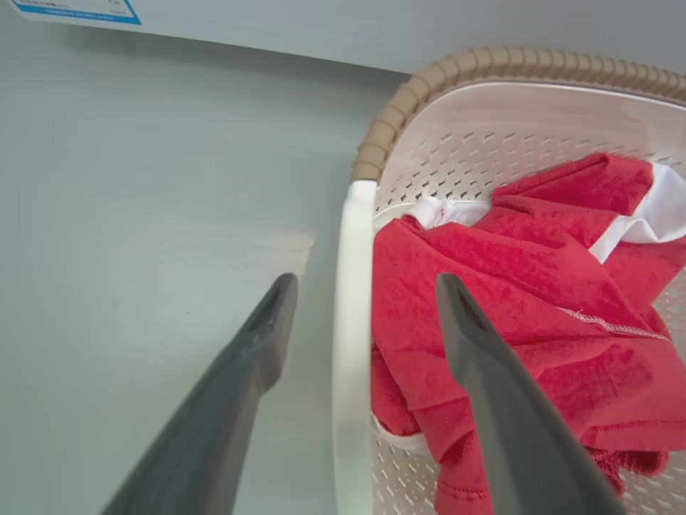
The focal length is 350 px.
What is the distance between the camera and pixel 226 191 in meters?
0.227

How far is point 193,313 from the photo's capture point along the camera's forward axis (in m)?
0.214

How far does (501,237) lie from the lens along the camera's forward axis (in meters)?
0.174

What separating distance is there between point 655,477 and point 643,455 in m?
0.054

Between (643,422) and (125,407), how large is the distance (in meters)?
0.270

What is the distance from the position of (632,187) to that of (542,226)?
0.057 metres

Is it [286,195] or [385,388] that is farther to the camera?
[286,195]

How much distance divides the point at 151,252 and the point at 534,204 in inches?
8.75

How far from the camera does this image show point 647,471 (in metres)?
0.160

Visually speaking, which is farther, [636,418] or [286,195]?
[286,195]

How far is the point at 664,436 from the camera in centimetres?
15.0

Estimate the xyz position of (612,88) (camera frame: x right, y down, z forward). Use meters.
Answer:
(0.125, -0.079, 0.156)

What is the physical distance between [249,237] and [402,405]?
13.6cm

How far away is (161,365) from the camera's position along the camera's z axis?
0.680ft

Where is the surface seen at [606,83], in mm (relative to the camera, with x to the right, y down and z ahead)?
(121, -81, 154)

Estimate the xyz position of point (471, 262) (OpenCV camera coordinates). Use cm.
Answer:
(6.4, 0.2, 17.1)

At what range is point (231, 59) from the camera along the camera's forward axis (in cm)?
23.7

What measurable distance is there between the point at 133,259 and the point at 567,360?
0.230m

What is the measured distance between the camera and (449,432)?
142 millimetres

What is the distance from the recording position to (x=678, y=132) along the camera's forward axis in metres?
0.173

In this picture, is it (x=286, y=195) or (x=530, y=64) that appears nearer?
(x=530, y=64)
